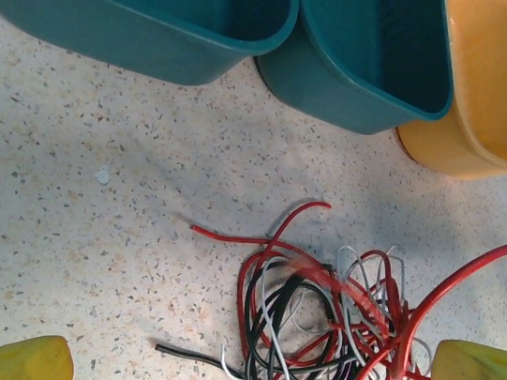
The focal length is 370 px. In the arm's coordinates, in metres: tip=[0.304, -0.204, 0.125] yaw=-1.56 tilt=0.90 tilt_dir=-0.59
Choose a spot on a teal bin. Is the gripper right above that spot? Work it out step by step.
Teal bin: at (363, 65)
Where the gripper would land: (121, 334)
Error right in the picture: about 0.198 m
Error up in the picture: about 0.233 m
Picture right, in the arm's axes = (cos(yaw), sin(yaw)) = (cos(-1.56), sin(-1.56)) = (0.011, -1.000)
Picture up, in the arm's axes = (-sin(yaw), cos(yaw)) = (1.000, 0.011)
Move = error right * picture right + error up * picture up = 0.198 * (0.011, -1.000) + 0.233 * (1.000, 0.011) = (0.235, -0.195) m
Target = tip + move = (0.304, -0.204) + (0.235, -0.195) = (0.539, -0.399) m
Distance to move = sqrt(0.235^2 + (-0.195)^2) = 0.305 m
Lined up (within 0.02 m)? 0.305 >= 0.02, so no
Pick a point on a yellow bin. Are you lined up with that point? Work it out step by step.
Yellow bin: at (499, 126)
Where the gripper would land: (121, 334)
Error right in the picture: about 0.383 m
Error up in the picture: about 0.214 m
Picture right, in the arm's axes = (cos(yaw), sin(yaw)) = (cos(-1.56), sin(-1.56)) = (0.011, -1.000)
Picture up, in the arm's axes = (-sin(yaw), cos(yaw)) = (1.000, 0.011)
Move = error right * picture right + error up * picture up = 0.383 * (0.011, -1.000) + 0.214 * (1.000, 0.011) = (0.218, -0.381) m
Target = tip + move = (0.304, -0.204) + (0.218, -0.381) = (0.522, -0.585) m
Distance to move = sqrt(0.218^2 + (-0.381)^2) = 0.439 m
Lined up (within 0.02 m)? 0.439 >= 0.02, so no
